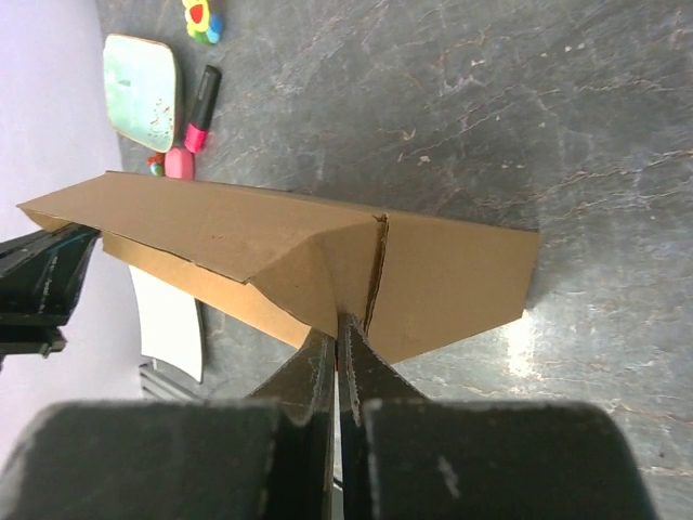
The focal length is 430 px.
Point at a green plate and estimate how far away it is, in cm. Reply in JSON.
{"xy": [141, 69], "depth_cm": 58.6}
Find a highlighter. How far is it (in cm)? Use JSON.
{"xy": [206, 98], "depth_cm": 49.7}
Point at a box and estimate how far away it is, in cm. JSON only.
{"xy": [283, 260], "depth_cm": 13.0}
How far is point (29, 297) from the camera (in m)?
0.31
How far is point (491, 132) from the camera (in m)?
0.29
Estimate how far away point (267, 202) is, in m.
0.18
